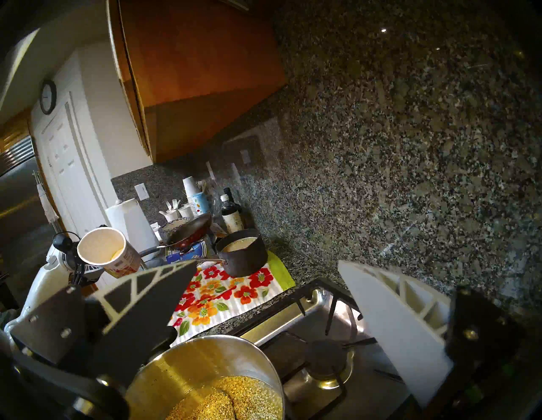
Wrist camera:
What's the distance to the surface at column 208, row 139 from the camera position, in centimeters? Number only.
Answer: 102.4
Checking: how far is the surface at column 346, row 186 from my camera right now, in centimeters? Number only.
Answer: 38.5
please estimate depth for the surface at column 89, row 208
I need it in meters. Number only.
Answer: 1.487
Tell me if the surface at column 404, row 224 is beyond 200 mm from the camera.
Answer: Yes.
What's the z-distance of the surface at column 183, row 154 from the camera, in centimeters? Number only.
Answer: 150.7
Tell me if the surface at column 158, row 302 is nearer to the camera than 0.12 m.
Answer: Yes.
